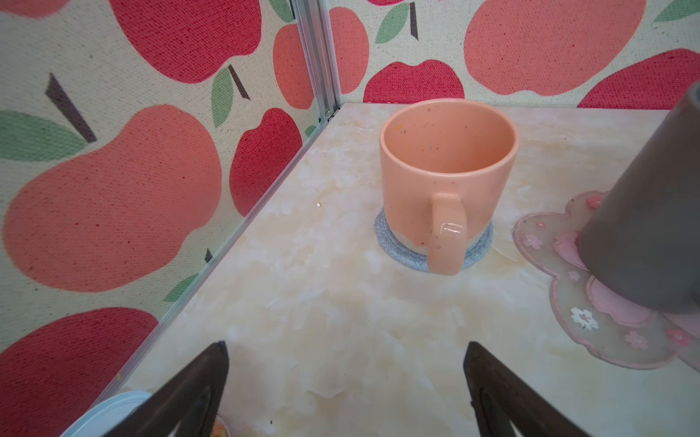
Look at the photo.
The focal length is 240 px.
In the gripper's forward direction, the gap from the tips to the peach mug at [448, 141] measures 15 cm.
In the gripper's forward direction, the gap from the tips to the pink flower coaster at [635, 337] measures 4 cm.
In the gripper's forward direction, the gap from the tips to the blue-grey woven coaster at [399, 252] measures 12 cm.
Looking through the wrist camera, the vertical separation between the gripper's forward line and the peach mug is 5 cm up.
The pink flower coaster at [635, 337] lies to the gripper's right.
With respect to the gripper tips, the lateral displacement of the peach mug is 9 cm to the right.
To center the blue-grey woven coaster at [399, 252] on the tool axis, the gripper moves 5 cm to the right and 4 cm down.
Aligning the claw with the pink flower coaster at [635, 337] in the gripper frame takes 19 cm to the right and 5 cm down.
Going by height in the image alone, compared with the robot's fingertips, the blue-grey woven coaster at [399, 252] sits higher.
